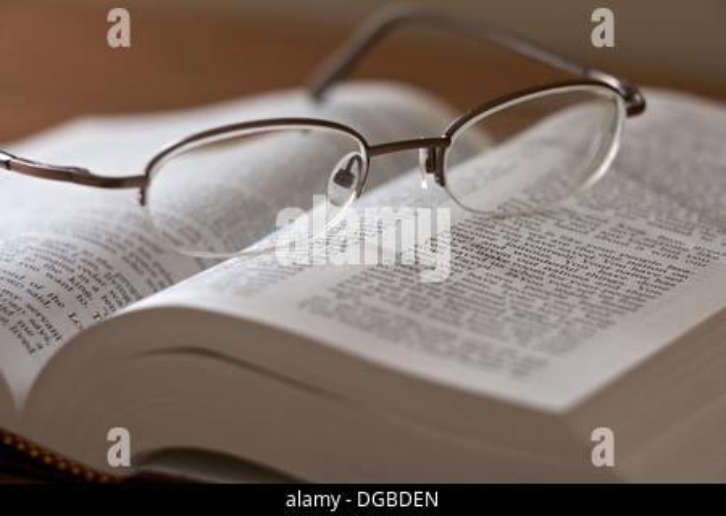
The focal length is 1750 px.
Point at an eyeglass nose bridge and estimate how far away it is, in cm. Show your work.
Pixel: (423, 155)
Edge pixels: (368, 147), (442, 160)
Size in the image = sqrt((442 - 368)^2 + (160 - 147)^2) = 75 px
Physical size: about 1.8 cm
Depth = focal length * physical size / size in the image = 1750 * 1.8 / 75 = 42.0 cm
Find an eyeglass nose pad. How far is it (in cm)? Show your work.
Pixel: (344, 179)
Edge pixels: (333, 205), (355, 152)
Size in the image = sqrt((355 - 333)^2 + (205 - 152)^2) = 57 px
Physical size: about 1.4 cm
Depth = focal length * physical size / size in the image = 1750 * 1.4 / 57 = 43.0 cm
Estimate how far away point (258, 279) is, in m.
0.363
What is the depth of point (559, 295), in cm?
36.7
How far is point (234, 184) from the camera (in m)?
0.448
